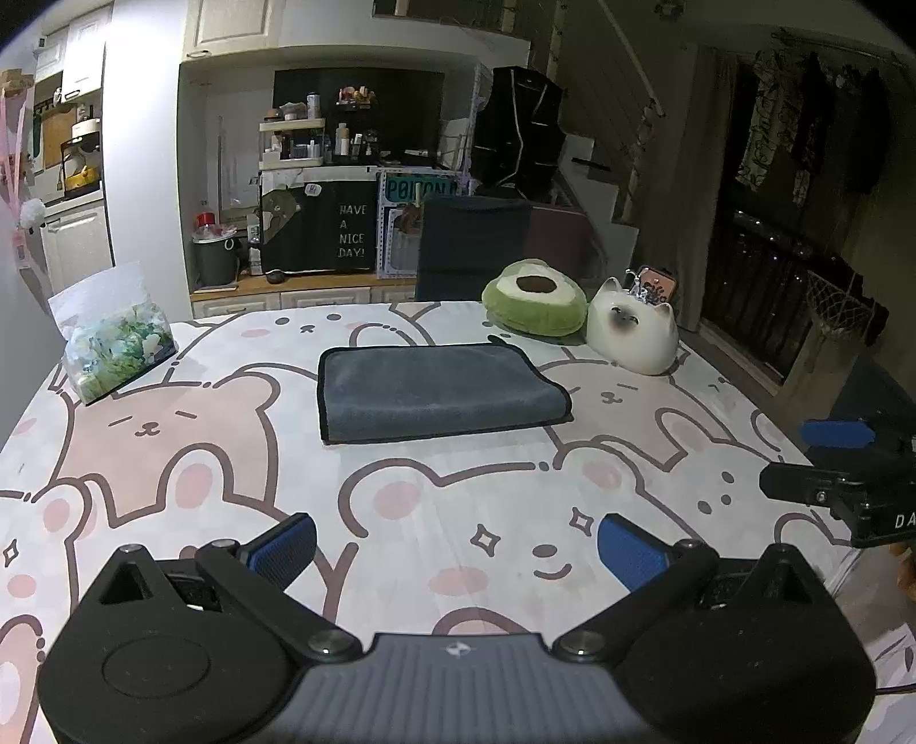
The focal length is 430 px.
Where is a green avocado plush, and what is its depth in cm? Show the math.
Position in the image: (532, 298)
Opposite edges: (497, 277), (579, 329)
Apparent size = √((579 − 497)² + (329 − 277)²) = 97 px
Actual size ≈ 16.1 cm
Depth = focal length × actual size / apparent size = 430 × 16.1 / 97 = 71.4 cm
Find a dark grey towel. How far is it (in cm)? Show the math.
Position in the image: (376, 394)
Opposite edges: (318, 398), (550, 380)
Apparent size = √((550 − 318)² + (398 − 380)²) = 233 px
Actual size ≈ 29.7 cm
Depth = focal length × actual size / apparent size = 430 × 29.7 / 233 = 54.8 cm
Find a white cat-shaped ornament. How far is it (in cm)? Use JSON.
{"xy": [634, 334], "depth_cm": 62.5}
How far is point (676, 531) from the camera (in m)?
0.401
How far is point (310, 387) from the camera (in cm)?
52.4
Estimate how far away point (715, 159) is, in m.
2.176
